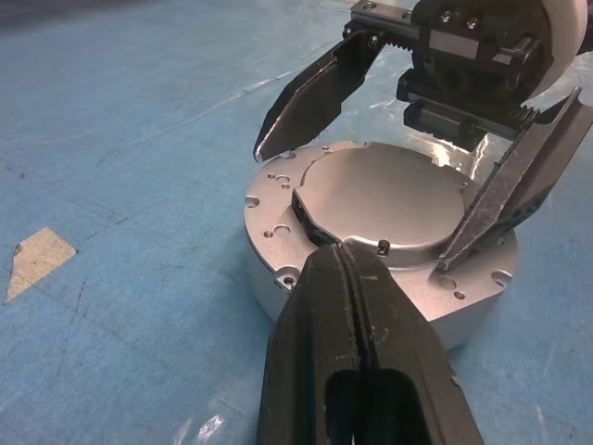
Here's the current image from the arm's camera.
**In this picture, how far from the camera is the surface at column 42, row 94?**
It's roughly 25.0 cm from the lens.

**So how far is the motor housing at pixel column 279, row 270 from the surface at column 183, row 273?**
Just about 5.4 cm.

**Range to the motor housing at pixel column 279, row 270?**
10.8 cm, roughly.

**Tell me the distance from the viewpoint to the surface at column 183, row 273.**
Approximately 14.4 cm.

